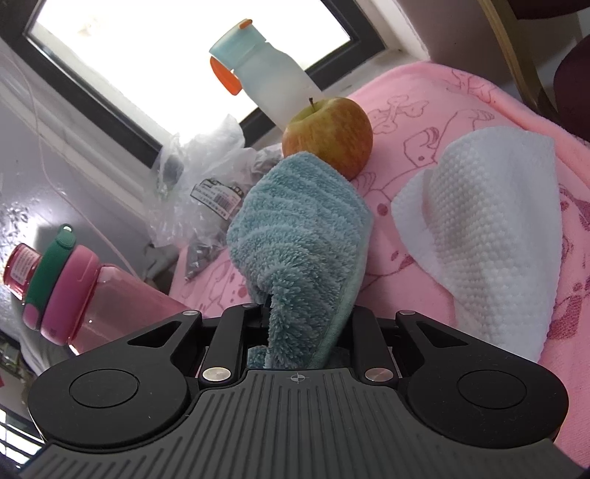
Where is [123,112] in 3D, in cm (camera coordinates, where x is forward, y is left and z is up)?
(42.5, 35.8, 24.8)

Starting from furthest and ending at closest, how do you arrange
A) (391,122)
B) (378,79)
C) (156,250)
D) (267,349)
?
1. (156,250)
2. (378,79)
3. (391,122)
4. (267,349)

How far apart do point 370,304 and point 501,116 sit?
0.178 m

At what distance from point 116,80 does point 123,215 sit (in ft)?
0.897

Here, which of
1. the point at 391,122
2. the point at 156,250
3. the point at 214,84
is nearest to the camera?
the point at 391,122

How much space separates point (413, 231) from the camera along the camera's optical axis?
14.3 cm

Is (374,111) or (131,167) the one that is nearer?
(374,111)

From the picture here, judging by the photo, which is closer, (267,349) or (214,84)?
(267,349)

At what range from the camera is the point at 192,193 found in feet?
1.001

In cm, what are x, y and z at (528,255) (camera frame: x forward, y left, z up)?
(7.1, -7.9, -0.7)

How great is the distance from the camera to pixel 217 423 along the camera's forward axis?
43 millimetres

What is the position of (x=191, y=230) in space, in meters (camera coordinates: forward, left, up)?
(0.329, 0.139, 0.007)

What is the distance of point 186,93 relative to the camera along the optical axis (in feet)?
1.423

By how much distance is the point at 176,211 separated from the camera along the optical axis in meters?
0.334

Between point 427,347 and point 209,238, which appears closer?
point 427,347

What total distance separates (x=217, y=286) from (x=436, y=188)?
0.238 metres

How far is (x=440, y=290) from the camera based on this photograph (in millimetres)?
122

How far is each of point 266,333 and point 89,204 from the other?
1.739ft

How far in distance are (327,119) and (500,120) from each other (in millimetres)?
138

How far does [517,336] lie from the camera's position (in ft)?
0.222

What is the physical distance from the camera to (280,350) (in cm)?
8.5

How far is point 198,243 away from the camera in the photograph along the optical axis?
0.329 meters

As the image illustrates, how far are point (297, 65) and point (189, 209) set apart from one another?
209mm
